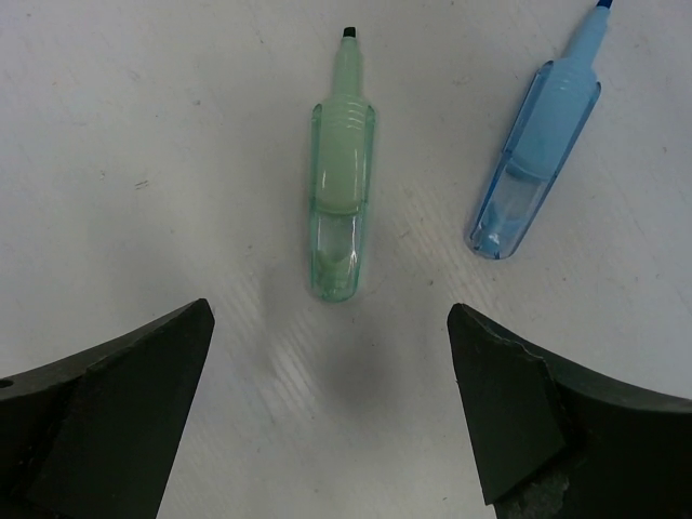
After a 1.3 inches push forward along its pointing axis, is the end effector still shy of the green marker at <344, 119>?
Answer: yes
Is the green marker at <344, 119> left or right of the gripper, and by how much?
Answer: right: 0.2 inches
